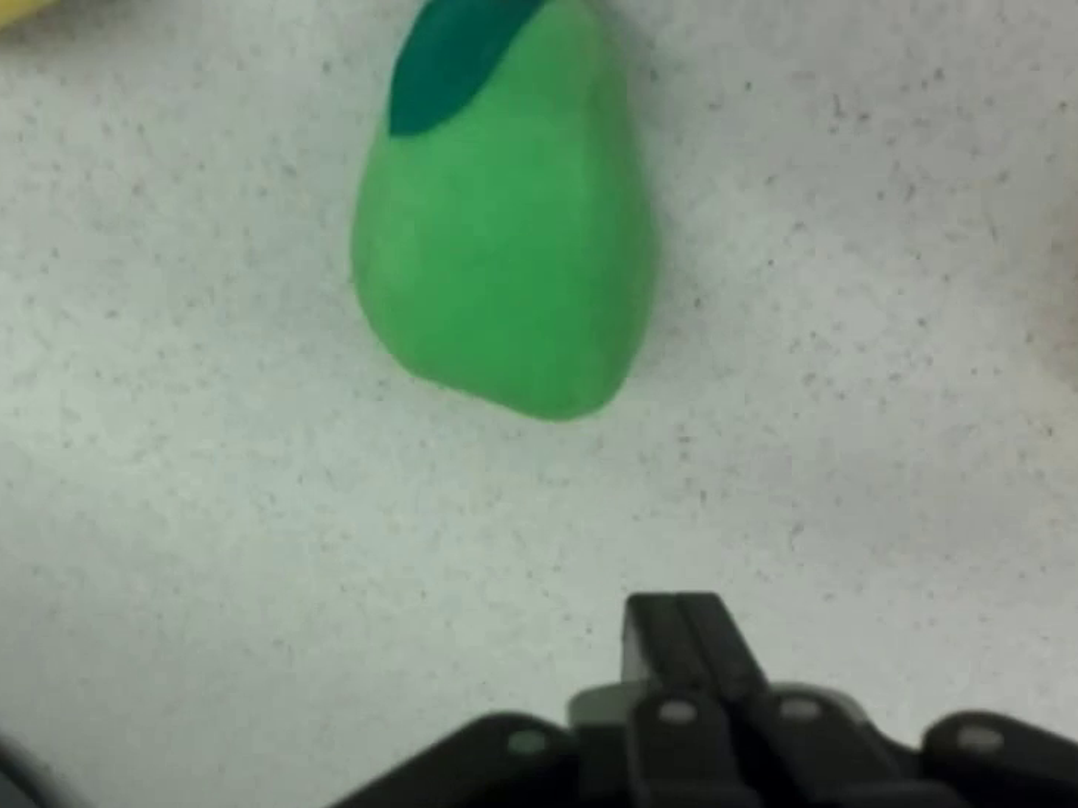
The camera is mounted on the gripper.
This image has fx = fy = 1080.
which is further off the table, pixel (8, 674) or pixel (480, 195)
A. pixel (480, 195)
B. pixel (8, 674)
A
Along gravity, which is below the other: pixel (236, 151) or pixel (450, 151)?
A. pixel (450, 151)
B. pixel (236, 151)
B
